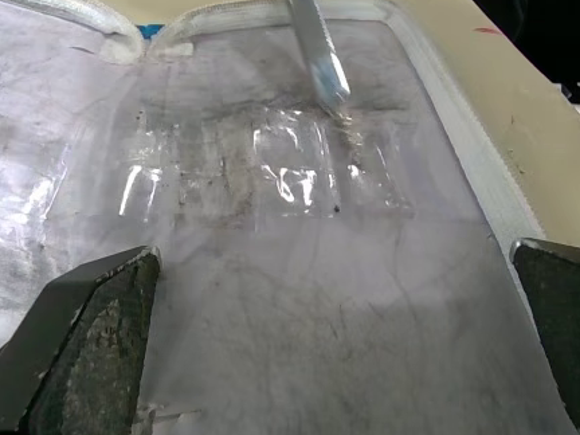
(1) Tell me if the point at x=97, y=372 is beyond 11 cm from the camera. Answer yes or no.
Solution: No.
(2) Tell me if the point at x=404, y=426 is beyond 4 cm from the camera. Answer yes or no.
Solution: Yes.
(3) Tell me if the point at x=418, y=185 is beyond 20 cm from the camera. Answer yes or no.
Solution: No.
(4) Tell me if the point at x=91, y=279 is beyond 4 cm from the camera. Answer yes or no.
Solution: Yes.
